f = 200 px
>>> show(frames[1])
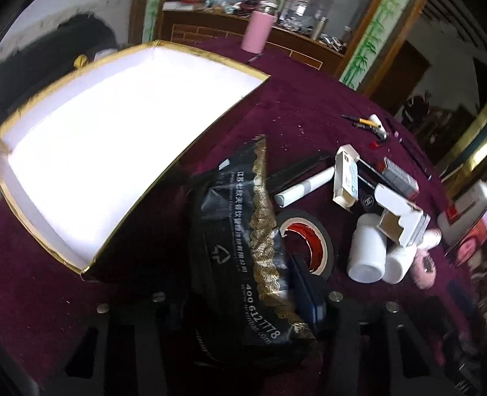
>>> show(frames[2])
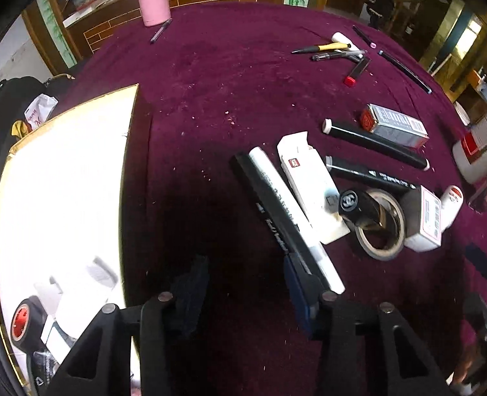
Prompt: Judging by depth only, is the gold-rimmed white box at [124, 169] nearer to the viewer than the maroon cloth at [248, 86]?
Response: Yes

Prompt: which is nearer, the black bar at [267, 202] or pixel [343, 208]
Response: Pixel [343, 208]

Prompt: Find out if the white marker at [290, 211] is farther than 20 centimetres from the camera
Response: No

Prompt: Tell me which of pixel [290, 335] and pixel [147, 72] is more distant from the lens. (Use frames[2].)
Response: Pixel [147, 72]

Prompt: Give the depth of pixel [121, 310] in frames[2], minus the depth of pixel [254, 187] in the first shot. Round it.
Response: -4 centimetres

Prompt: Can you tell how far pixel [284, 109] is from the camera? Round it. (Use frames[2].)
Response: 18 centimetres

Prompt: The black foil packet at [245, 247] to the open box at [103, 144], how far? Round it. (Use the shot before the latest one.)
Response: 17 centimetres

